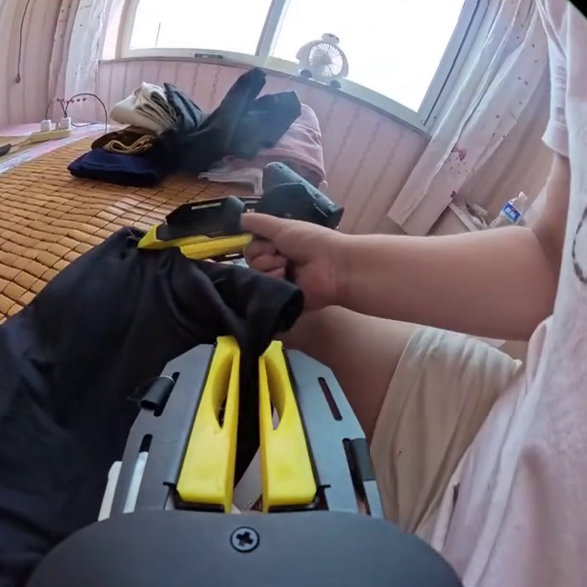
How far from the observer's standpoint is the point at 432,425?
0.206m

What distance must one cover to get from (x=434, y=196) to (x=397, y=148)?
1.282 ft

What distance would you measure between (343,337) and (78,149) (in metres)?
1.106

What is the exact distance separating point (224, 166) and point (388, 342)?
61.6cm

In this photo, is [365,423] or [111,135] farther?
[111,135]

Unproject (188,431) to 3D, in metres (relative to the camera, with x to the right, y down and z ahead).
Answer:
(-0.030, 0.040, 0.065)

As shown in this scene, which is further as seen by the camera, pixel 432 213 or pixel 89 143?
pixel 432 213

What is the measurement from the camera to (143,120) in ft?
1.978

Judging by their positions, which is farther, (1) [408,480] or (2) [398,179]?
(2) [398,179]

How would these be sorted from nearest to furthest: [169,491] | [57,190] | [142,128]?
[169,491], [57,190], [142,128]

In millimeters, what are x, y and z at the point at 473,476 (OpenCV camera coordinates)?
(153, 136, 148)

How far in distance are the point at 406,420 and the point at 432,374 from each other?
0.175ft

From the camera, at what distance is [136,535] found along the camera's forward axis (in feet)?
0.103

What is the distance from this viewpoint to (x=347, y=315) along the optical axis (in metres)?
0.319

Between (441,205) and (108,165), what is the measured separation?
1627 mm

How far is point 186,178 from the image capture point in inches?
25.74

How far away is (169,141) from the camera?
0.546m

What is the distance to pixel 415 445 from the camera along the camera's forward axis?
20.5 cm

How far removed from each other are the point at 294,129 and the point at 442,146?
3.692 ft

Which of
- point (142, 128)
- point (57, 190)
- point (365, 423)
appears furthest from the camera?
point (142, 128)

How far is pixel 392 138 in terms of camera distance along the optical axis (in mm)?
1456

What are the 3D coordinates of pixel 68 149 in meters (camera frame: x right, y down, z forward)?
(-0.814, -0.600, 0.674)

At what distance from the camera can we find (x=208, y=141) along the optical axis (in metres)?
0.561
